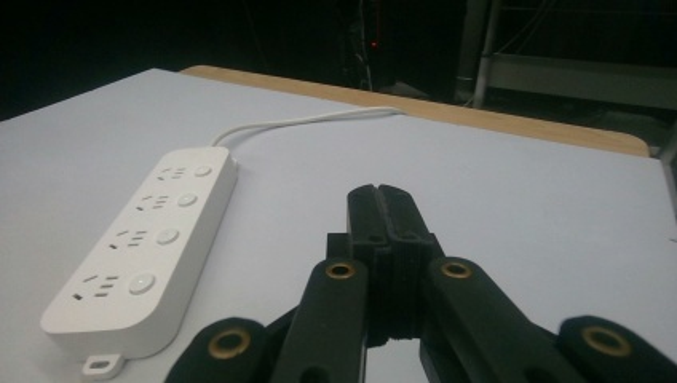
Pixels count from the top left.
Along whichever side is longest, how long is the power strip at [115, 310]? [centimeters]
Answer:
about 20.2 cm
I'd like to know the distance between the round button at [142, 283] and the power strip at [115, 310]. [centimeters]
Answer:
about 2.0 cm
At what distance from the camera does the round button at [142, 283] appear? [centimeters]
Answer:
about 21.6 cm
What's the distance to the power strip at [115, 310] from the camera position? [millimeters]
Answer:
about 203 mm
